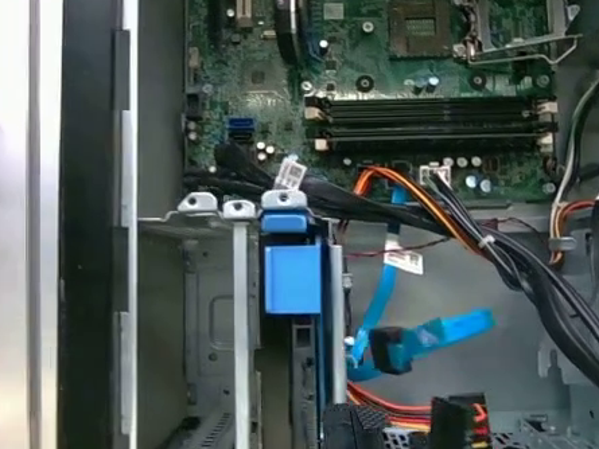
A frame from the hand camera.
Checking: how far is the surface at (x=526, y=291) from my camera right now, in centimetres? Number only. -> 27.3
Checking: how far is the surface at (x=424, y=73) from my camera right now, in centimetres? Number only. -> 35.3
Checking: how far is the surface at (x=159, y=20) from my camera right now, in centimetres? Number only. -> 29.9
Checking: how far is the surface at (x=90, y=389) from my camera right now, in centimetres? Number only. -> 19.3
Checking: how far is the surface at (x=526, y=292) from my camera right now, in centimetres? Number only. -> 27.3
